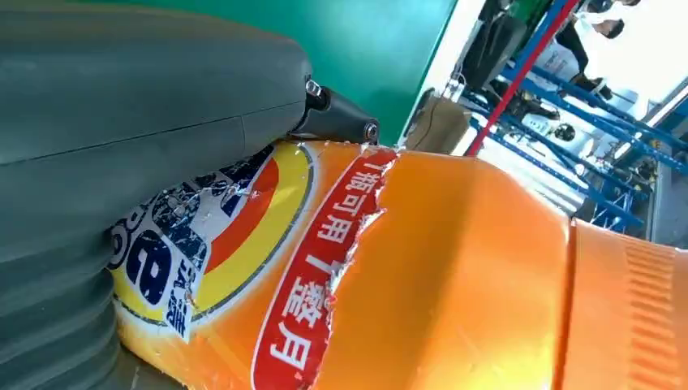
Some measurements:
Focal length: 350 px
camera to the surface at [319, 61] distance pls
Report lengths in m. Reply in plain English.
Somewhere near 0.496 m.
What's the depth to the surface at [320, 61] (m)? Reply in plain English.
0.496 m.
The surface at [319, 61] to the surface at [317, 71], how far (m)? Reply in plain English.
Just about 0.015 m.
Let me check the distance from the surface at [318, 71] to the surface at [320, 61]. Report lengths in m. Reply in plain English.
Looks like 0.016 m.
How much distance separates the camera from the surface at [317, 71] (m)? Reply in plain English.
About 0.505 m from the camera.
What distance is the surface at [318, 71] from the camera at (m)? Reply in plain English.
Roughly 0.508 m.
